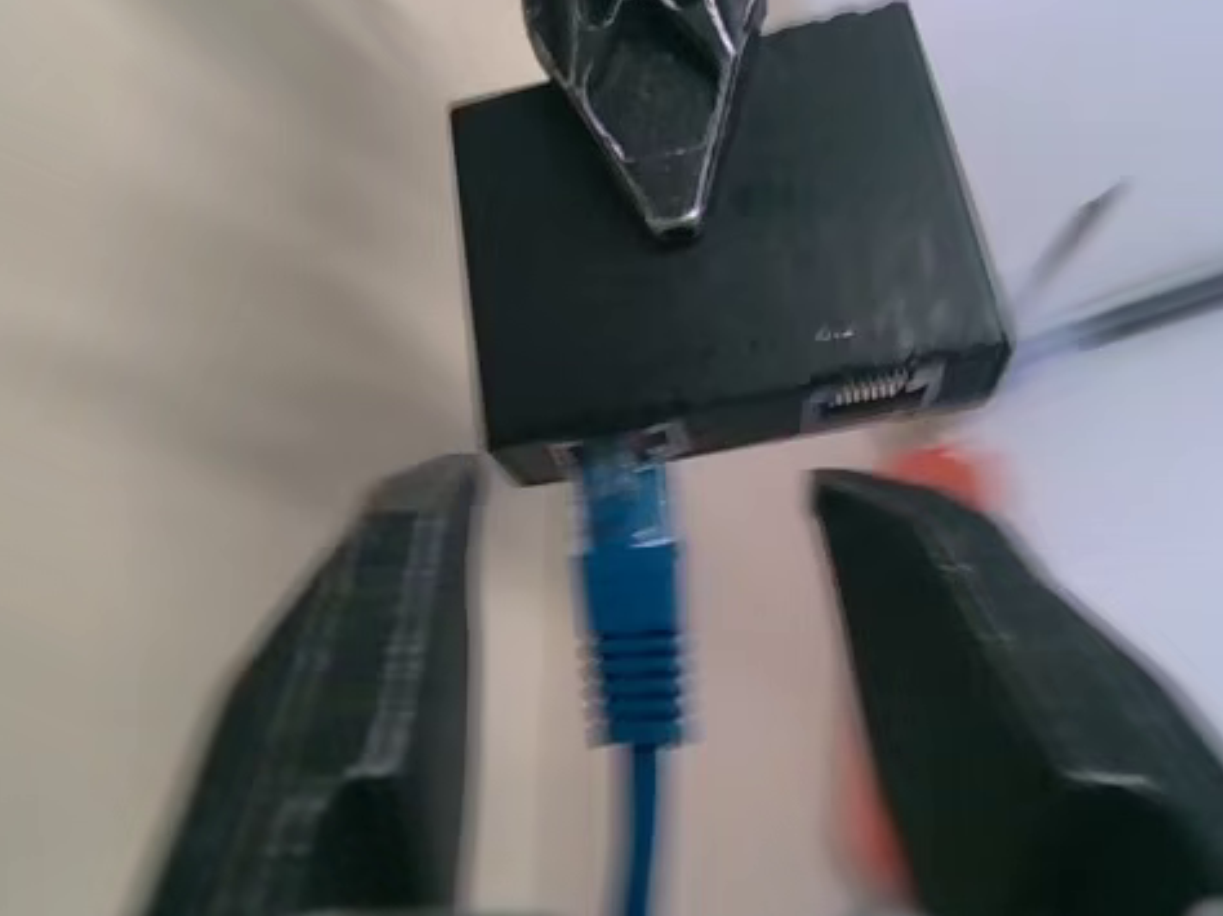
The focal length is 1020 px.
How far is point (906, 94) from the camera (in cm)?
11.3
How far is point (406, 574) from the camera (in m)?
0.074
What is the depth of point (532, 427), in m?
0.112
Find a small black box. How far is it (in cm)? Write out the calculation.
Pixel: (832, 303)
Edges: (473, 303), (965, 197)
Size in pixels = sqrt((965 - 473)^2 + (303 - 197)^2) = 503 px
Real size: about 5.5 cm
Depth = focal length * real size / size in pixels = 1020 * 5.5 / 503 = 11.2 cm
